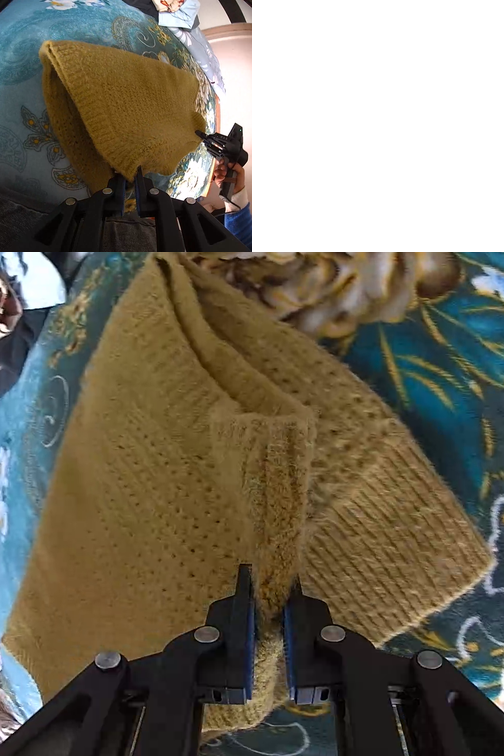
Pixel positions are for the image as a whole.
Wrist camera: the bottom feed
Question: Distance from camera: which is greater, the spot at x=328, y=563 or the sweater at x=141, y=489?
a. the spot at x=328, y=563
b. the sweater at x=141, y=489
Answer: b. the sweater at x=141, y=489

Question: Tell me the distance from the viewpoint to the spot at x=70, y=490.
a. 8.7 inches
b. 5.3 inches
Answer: a. 8.7 inches

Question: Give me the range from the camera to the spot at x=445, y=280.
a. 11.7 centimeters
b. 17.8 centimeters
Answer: a. 11.7 centimeters

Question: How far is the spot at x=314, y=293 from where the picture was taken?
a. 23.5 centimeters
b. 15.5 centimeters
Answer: b. 15.5 centimeters

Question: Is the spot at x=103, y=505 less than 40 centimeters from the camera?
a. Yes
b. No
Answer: a. Yes

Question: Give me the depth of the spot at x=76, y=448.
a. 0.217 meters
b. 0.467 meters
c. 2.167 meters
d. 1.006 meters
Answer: a. 0.217 meters

